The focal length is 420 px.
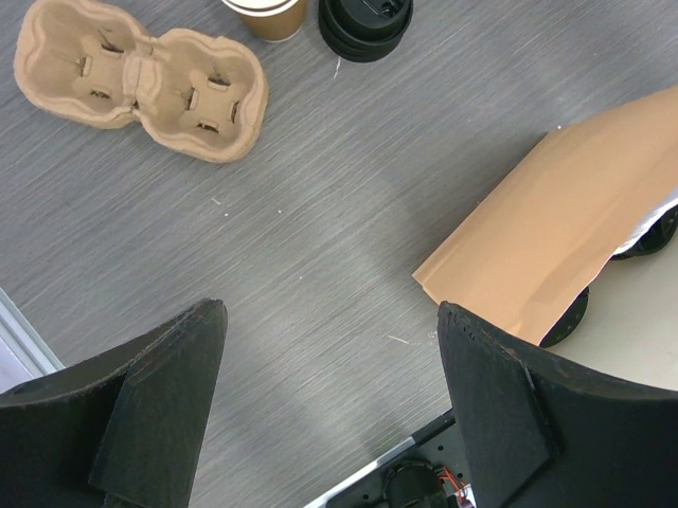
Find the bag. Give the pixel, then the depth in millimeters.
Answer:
[572,234], 231 millimeters

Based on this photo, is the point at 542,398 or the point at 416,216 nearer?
the point at 542,398

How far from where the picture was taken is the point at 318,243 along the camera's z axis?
440 mm

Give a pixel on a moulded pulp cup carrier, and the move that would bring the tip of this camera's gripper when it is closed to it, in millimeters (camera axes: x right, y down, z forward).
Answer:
(139,79), offset (-171, -172, 210)

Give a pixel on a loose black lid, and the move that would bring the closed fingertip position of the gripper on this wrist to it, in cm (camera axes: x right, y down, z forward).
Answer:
(366, 21), offset (2.7, -23.0, 22.2)

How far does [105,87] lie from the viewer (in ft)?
1.309

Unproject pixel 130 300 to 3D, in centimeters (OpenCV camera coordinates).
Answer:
(-22.4, 4.7, 44.2)

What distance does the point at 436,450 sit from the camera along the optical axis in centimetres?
46.4

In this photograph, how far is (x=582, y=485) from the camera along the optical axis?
0.067m

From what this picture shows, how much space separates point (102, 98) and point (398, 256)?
1.083 ft

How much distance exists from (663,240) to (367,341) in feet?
0.922

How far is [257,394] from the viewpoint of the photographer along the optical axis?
0.456 m

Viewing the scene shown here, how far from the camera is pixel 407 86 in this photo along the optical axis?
426mm

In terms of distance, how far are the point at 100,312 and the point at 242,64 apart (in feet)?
0.975

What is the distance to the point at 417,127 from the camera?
0.430 metres

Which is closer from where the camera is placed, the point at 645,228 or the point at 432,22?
the point at 645,228

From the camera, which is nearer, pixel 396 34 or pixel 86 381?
pixel 86 381

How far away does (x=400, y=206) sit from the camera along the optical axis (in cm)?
43.8

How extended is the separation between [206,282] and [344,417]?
0.213m

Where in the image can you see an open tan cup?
[270, 14]

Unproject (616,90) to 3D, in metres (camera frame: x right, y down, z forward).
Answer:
(0.289, -0.174, 0.430)
